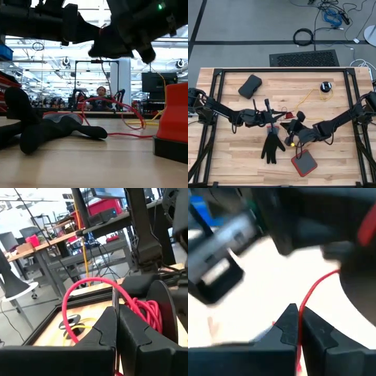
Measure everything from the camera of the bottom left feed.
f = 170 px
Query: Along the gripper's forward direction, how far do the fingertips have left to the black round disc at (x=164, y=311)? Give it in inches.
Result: Still 0.3 inches.
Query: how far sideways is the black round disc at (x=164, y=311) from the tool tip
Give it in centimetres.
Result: Roughly 3.4 centimetres right.
